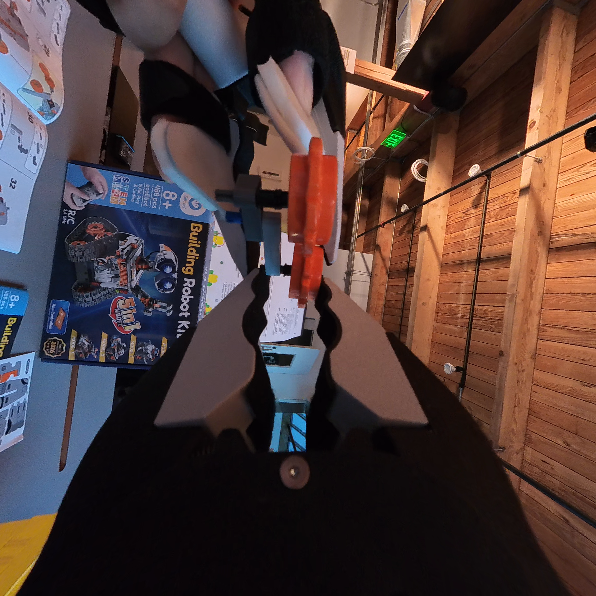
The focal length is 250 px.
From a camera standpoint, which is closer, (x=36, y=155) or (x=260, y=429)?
(x=36, y=155)

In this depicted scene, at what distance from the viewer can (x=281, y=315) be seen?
66.2cm

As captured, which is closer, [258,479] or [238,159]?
[258,479]

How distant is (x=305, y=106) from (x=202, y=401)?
0.11 meters

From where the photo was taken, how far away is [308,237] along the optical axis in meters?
0.10

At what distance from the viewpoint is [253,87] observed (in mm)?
105

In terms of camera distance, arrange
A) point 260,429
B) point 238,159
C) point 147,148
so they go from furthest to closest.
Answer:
point 147,148
point 260,429
point 238,159

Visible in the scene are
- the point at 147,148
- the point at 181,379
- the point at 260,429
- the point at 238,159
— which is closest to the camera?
the point at 181,379

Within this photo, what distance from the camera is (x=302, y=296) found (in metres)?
0.12

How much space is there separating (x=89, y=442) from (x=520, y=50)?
14.208ft

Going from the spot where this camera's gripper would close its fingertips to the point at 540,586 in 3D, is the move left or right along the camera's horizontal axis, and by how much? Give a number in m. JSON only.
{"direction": "right", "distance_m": 0.040}

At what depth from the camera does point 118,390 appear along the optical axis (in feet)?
6.45

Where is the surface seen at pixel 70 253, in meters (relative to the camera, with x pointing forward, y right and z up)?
(0.393, -0.358, 0.070)

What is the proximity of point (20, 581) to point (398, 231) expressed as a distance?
4.86 meters

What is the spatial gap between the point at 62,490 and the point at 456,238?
12.378 ft

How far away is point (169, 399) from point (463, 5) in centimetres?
366.3

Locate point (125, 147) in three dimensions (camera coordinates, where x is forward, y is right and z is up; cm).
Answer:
(52.8, -36.4, 31.8)

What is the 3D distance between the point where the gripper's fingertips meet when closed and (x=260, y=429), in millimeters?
465

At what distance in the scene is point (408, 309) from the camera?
388.8 centimetres

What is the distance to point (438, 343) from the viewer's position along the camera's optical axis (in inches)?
126.55

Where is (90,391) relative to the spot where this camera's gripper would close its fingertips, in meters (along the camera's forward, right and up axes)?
(0.384, -0.444, -0.215)

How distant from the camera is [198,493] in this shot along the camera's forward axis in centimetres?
4.7

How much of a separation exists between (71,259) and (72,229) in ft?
0.15

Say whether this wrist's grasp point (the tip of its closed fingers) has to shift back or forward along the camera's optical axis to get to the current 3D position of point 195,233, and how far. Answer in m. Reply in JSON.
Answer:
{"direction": "forward", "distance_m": 0.276}

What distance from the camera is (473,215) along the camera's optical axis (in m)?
2.93

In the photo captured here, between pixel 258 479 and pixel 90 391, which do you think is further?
pixel 90 391

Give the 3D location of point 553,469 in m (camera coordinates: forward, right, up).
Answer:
(1.925, 1.968, -1.321)
